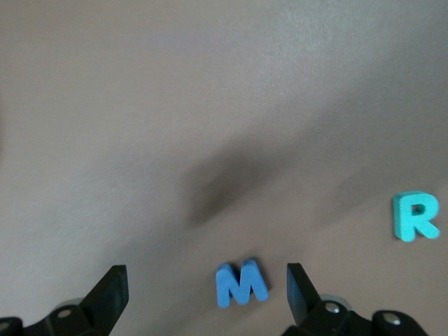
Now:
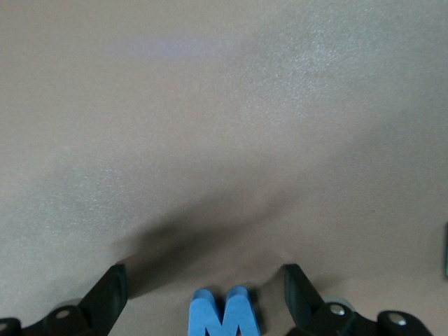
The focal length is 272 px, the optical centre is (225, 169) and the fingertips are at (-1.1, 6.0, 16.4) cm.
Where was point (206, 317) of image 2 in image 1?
[228, 281]
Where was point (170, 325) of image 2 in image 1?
[203, 290]
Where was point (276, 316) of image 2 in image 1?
[278, 276]
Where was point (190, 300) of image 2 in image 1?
[215, 272]
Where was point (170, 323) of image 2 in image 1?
[203, 289]
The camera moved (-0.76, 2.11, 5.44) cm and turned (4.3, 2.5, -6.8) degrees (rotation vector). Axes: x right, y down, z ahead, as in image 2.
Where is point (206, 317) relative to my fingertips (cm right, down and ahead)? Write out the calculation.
Match in image 1: (228, 281)
Lens distortion: small
Without the rotation = (228, 281) rotated by (-4.3, -2.5, 6.8) degrees = (201, 305)
Shift in y = 305 - 317 = -12 px
Pixels from centre = 305 - 169 = 136 px
Depth = (focal length × move down - pixels from centre × move ahead) / shift = (272 × 2.11 - 136 × 5.44) / (-12) = (573.92 - 739.84) / (-12) = -165.92 / (-12) = 13.8 cm
Right of the camera = (x - centre x) × depth / focal length = (206 - 225) × 13.8 / 272 = -1.0 cm
Down from the camera = (y - centre y) × depth / focal length = (317 - 169) × 13.8 / 272 = 7.5 cm
Offset = (right, down, depth) - fingertips = (-1.0, 7.5, 13.8) - (-1.1, 6.0, 16.4) = (0.1, 1.5, -2.6) cm
Between the fingers? maybe
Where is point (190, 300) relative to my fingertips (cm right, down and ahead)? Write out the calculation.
Match in image 1: (215, 272)
Lens distortion: small
Without the rotation = (215, 272) rotated by (-4.3, -2.5, 6.8) degrees = (189, 294)
Shift in y = 294 - 300 = -6 px, too small to triangulate
Depth by eye ≈ 14.4 cm
Right of the camera = (x - centre x) × depth / focal length = (190 - 225) × 14.4 / 272 = -1.9 cm
Down from the camera = (y - centre y) × depth / focal length = (300 - 169) × 14.4 / 272 = 6.9 cm
Offset = (right, down, depth) - fingertips = (-1.9, 6.9, 14.4) - (-1.1, 6.0, 16.4) = (-0.8, 0.9, -2.0) cm
Between the fingers? yes
